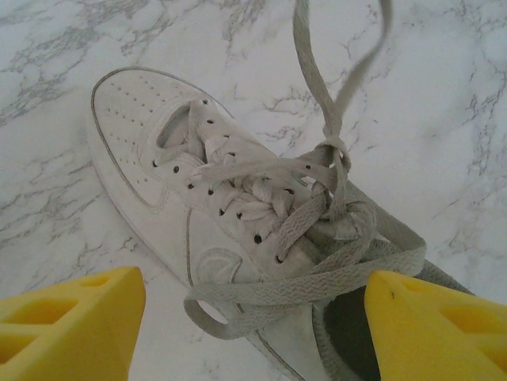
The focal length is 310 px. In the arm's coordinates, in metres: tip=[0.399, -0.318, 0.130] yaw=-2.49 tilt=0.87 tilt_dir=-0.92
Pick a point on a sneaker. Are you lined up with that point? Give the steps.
Sneaker: at (150, 127)
Where the gripper would land, going straight down: (255, 289)
Offset right in the image ~ -0.058 m
Offset up in the image ~ 0.083 m
Image right, in the arm's axes = (cos(yaw), sin(yaw)) = (cos(-2.49), sin(-2.49)) = (-0.795, -0.606)
Image up, in the arm's axes = (-sin(yaw), cos(yaw)) = (0.606, -0.795)
Move = offset right * image right + offset up * image up = -0.058 * (-0.795, -0.606) + 0.083 * (0.606, -0.795) = (0.096, -0.031) m
Goal = tip + move = (0.399, -0.318) + (0.096, -0.031) = (0.495, -0.349) m
Length of the move = sqrt(0.096**2 + (-0.031)**2) = 0.101 m
Lined up (within 0.02 m)? 0.101 >= 0.02, so no
